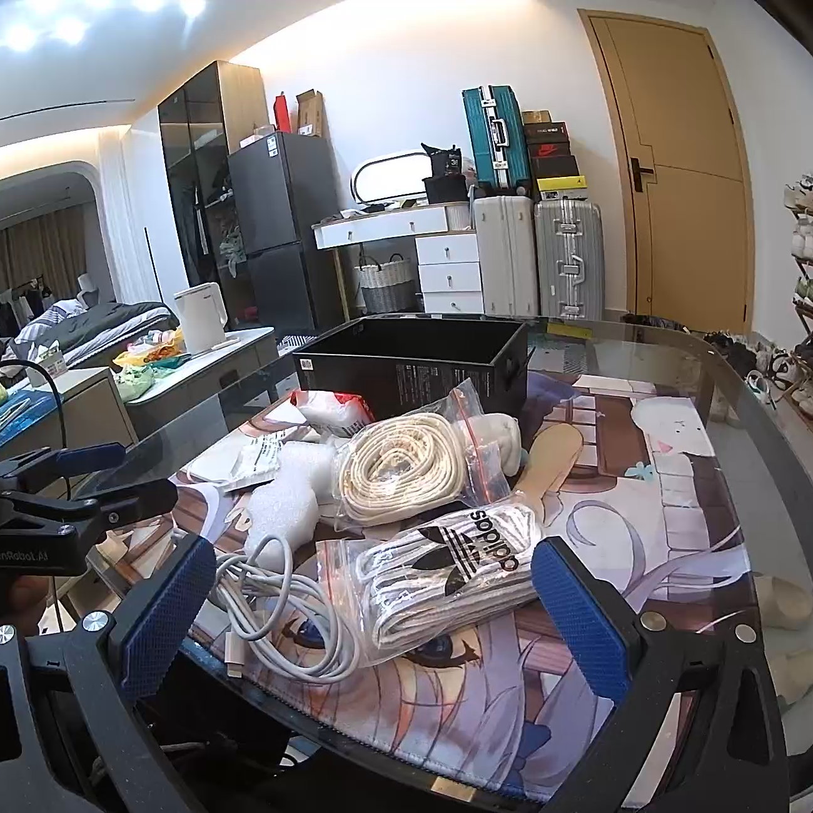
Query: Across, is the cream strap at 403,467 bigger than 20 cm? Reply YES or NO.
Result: NO
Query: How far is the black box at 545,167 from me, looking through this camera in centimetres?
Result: 147.4 cm
